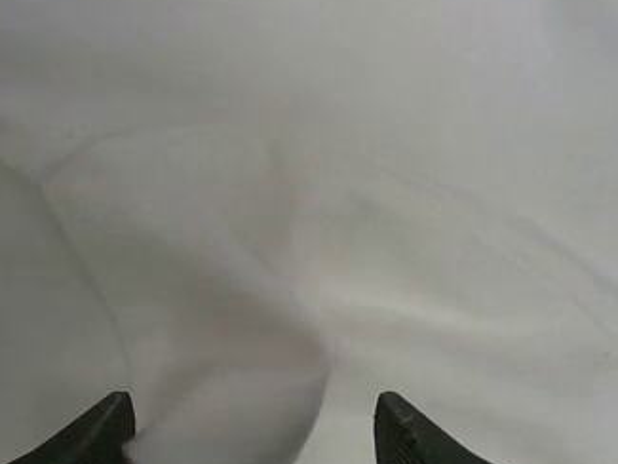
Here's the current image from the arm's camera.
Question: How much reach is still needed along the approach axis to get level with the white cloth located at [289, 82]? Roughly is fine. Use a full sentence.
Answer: In the gripper's forward direction, the gap from the tips to the white cloth located at [289, 82] measures 55 millimeters.

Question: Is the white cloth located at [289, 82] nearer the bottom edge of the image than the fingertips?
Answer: No.

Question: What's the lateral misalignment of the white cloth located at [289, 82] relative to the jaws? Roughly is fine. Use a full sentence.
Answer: To line the gripper up with the white cloth located at [289, 82], it needs to move 7 millimeters right.

